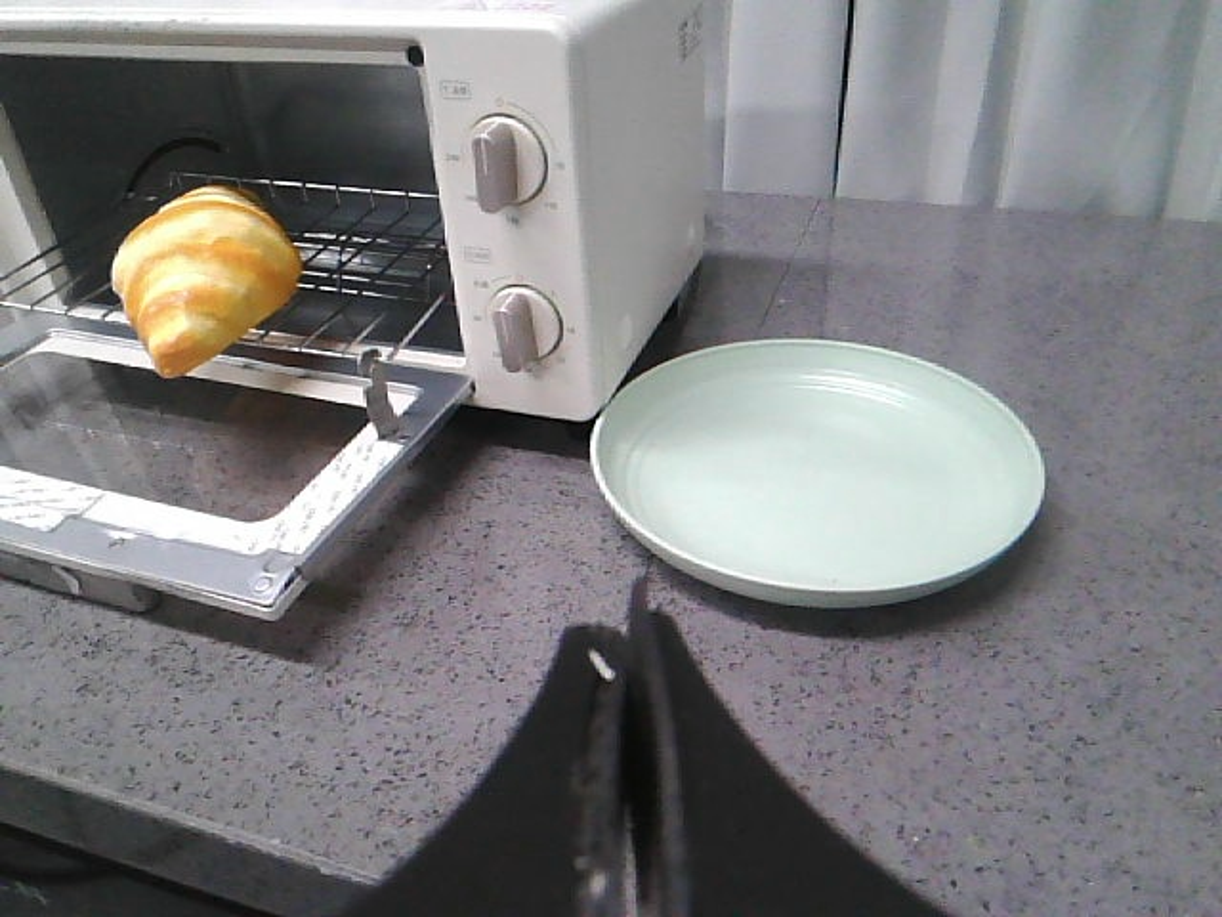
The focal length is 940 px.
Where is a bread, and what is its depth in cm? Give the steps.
Position in the image: (210, 266)
Endpoints: (131, 324), (272, 219)
Apparent span = √((272 - 131)² + (324 - 219)²) = 176 px
Actual span ≈ 7.9 cm
Depth = focal length · actual span / apparent span = 940 · 7.9 / 176 = 42.2 cm
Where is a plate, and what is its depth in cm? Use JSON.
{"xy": [799, 472], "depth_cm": 44.5}
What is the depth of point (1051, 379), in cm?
51.4
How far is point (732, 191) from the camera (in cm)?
78.0
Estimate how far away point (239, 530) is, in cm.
38.1
